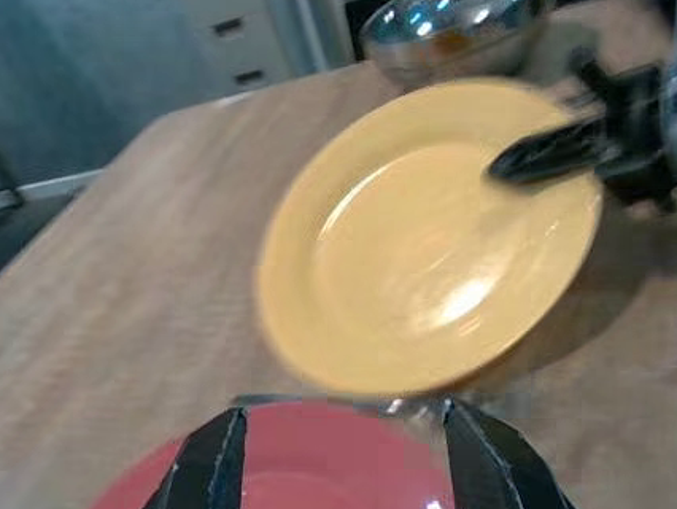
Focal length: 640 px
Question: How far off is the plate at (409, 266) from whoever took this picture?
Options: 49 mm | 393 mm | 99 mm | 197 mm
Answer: 393 mm

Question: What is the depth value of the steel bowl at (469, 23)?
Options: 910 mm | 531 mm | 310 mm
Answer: 531 mm

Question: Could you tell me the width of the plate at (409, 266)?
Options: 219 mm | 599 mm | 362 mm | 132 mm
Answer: 219 mm

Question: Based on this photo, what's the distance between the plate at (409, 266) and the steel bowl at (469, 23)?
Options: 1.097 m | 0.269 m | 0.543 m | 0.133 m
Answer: 0.269 m

